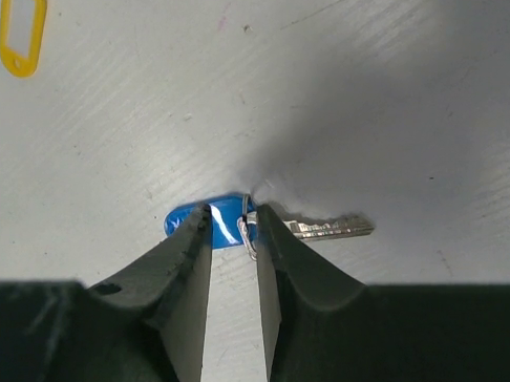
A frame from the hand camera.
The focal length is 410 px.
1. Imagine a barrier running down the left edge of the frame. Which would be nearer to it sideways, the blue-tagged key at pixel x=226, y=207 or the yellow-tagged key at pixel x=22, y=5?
The yellow-tagged key.
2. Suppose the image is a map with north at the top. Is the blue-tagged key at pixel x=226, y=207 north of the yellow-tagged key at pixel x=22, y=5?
No.
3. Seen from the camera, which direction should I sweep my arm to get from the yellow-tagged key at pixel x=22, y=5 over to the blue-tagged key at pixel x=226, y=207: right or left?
Right.
